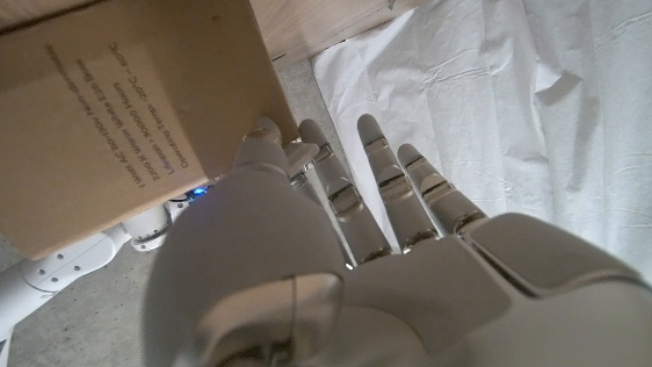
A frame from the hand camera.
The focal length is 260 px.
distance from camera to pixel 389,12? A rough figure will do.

22 in

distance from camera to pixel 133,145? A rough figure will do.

5 in

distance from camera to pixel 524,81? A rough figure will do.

22 in

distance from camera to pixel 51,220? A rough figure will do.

5 in

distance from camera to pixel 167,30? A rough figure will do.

5 in

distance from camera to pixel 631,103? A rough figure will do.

17 in

